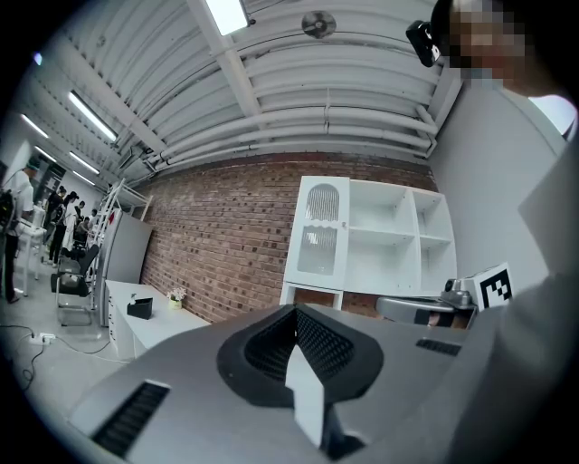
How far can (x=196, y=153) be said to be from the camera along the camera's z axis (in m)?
1.354

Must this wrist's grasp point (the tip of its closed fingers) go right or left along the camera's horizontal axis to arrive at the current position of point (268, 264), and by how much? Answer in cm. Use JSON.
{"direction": "left", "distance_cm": 17.8}

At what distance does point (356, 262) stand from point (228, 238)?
3.432 ft

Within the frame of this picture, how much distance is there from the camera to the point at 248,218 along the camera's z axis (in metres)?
1.173

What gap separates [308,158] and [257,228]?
85.1cm

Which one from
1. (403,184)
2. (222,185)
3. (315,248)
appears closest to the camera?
(315,248)

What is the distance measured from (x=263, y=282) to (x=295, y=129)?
1.299 meters

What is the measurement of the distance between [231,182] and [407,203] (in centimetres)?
156.3

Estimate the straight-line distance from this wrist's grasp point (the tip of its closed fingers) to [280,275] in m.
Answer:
0.907

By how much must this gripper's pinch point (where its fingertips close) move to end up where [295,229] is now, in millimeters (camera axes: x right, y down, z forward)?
(18, -68, 614)

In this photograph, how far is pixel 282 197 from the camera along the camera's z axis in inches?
45.89

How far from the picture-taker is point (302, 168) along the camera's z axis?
1.223 meters

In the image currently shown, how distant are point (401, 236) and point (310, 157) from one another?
1070mm

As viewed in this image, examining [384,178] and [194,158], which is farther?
[194,158]

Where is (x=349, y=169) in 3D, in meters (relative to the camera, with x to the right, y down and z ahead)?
(0.538, -0.578, 1.122)

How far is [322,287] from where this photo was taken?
60.8 cm

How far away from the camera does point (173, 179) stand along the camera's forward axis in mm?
1714

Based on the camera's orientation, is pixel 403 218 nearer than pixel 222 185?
Yes

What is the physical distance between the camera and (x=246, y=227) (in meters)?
1.148

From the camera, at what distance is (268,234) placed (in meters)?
1.090

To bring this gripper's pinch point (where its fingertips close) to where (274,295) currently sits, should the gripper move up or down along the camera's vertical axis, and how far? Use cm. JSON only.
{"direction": "down", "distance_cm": 40.8}

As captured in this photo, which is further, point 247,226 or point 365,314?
point 247,226

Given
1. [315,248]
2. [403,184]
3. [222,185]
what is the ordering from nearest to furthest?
[315,248]
[403,184]
[222,185]

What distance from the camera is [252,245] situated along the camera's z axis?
109.0cm

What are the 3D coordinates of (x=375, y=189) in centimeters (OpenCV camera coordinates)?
(53.7, -26.8, 75.7)

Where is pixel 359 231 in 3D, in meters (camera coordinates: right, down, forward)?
(0.368, -0.005, 0.682)

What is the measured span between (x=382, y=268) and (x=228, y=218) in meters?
1.310
